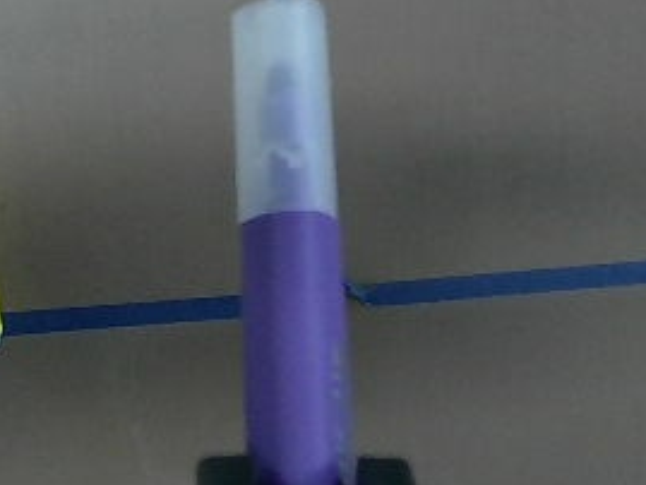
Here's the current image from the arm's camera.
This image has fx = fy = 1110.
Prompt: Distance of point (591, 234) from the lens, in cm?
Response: 46.8

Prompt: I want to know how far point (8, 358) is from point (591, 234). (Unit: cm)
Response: 24.5

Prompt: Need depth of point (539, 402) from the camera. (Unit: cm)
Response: 48.7

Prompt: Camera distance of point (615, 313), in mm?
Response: 479

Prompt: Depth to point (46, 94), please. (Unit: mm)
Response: 428

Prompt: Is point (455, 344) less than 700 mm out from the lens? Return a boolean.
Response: True

